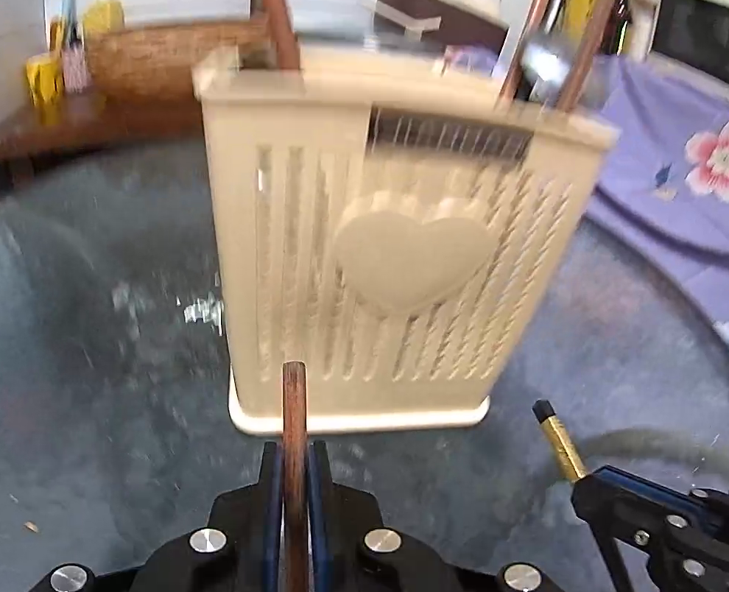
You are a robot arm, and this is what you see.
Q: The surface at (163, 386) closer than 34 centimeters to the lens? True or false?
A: True.
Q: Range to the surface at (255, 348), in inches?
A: 6.8 inches or so.
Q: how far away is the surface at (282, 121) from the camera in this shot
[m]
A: Estimated at 0.117 meters.
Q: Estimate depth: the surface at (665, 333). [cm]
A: It's about 33.9 centimeters away.
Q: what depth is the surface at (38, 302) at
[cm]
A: Around 25.2 centimeters.
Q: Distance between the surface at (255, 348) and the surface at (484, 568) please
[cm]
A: Estimated: 13.7 centimeters.
